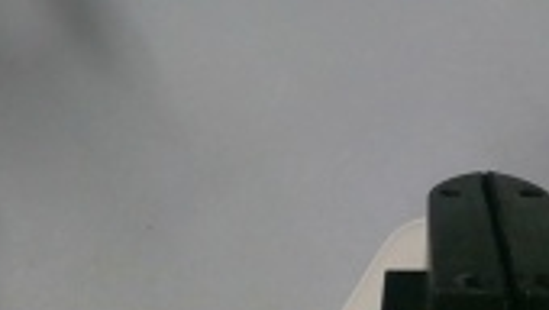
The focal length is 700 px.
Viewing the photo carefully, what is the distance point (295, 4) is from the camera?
8.98 inches

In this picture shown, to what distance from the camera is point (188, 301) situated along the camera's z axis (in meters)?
0.20

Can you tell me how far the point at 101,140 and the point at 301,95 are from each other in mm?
69

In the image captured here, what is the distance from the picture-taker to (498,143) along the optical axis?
0.18 meters

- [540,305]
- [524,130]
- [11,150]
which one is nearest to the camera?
[540,305]

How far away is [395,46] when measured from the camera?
0.20 meters

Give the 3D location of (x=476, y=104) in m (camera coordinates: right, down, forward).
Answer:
(0.055, -0.014, 0.185)

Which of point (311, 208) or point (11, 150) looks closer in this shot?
point (311, 208)

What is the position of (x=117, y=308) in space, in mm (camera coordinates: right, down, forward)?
(-43, 44, 209)

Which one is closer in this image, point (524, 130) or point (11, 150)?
point (524, 130)

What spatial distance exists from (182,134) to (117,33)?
0.174ft

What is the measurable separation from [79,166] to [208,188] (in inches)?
1.94

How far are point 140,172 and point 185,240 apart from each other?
0.03m

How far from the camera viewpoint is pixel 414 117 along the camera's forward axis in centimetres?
19.2

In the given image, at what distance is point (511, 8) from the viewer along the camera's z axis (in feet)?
0.63

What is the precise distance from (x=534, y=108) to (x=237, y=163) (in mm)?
87

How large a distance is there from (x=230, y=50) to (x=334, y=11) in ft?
0.12

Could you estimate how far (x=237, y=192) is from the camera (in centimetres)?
20.7

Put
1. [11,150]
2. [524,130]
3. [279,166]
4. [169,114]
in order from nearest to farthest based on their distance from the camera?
[524,130] → [279,166] → [169,114] → [11,150]

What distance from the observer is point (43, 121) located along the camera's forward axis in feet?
0.83

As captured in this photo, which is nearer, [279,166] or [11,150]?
[279,166]

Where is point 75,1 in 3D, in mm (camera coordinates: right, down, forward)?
(-69, -55, 272)

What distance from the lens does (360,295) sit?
175 mm
